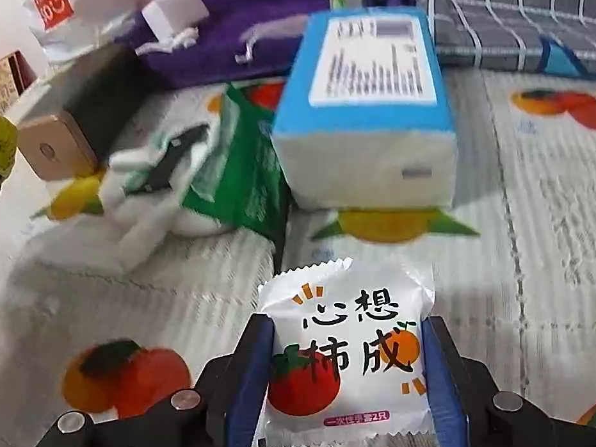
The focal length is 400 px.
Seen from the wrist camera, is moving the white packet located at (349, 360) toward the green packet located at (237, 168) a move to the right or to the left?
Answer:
Left
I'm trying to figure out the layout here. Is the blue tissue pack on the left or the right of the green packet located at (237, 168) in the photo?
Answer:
Right
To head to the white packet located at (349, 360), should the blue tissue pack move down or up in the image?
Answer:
Down
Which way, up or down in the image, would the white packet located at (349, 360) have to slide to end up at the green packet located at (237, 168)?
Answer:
Up
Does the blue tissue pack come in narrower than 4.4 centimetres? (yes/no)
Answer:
No
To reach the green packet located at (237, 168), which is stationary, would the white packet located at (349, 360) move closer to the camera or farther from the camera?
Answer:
Farther
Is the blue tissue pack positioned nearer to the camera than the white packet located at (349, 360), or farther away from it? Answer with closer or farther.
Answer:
Farther
